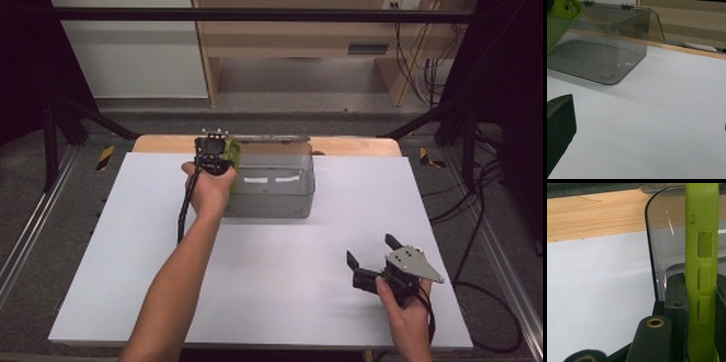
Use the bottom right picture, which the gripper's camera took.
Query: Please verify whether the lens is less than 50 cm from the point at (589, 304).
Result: yes
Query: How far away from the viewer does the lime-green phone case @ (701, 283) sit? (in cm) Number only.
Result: 8.8
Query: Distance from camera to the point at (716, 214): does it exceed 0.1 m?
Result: no
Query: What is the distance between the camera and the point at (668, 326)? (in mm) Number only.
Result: 70
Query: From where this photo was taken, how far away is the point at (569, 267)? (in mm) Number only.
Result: 241
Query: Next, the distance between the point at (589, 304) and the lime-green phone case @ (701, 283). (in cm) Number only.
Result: 15.1
